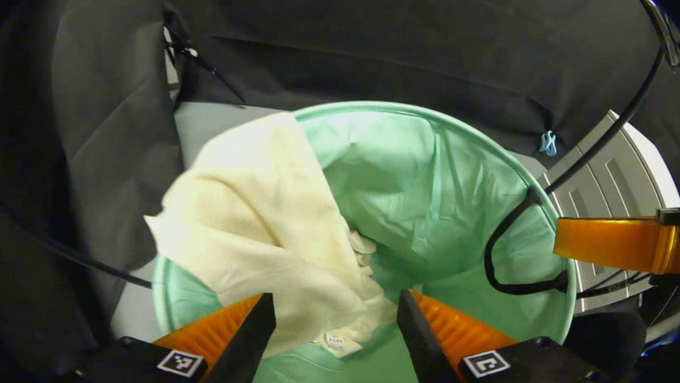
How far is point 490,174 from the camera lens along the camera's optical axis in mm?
299

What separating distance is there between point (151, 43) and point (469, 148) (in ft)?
2.558

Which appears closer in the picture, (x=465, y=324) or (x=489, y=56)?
(x=465, y=324)

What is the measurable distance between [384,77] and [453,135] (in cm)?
67.8

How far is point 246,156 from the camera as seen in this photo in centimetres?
23.1

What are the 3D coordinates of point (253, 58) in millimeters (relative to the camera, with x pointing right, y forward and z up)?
(-292, 744, 506)

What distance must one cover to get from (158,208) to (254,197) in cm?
56.4

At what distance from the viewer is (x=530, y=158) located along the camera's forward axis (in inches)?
41.74

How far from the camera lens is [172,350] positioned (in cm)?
6.7

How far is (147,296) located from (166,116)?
1.817ft

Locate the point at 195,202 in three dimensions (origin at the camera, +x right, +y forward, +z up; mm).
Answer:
(-119, 193, -10)

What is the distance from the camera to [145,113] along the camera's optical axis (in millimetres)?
518

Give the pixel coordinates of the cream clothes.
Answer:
(254, 231)

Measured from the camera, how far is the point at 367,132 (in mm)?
298

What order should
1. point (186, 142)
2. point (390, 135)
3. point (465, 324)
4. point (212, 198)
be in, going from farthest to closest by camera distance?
point (186, 142), point (390, 135), point (212, 198), point (465, 324)

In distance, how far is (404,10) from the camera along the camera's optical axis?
0.587m

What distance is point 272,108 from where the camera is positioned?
3.211 ft

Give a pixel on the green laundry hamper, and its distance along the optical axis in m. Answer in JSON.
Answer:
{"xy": [468, 134], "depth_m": 0.289}

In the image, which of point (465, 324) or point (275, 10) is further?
point (275, 10)
